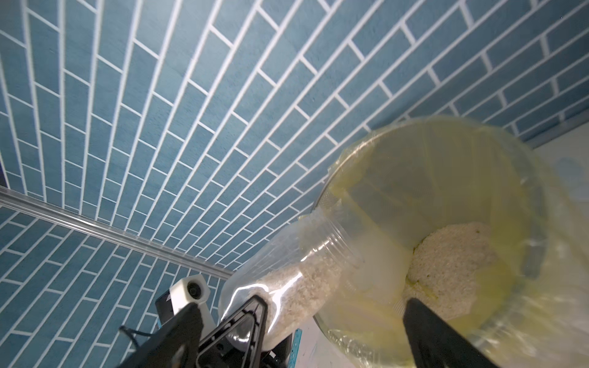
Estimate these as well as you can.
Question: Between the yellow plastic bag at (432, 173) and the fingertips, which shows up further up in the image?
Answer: The yellow plastic bag at (432, 173).

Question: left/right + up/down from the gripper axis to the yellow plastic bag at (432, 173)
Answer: Right by 206 mm; down by 32 mm.

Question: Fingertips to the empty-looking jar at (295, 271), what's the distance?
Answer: 93 mm.

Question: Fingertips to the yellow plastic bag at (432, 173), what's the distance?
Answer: 315 mm.

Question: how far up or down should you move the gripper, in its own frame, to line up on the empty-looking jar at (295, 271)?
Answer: Down by 56 mm.

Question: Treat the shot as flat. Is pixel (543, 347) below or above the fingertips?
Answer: Below.

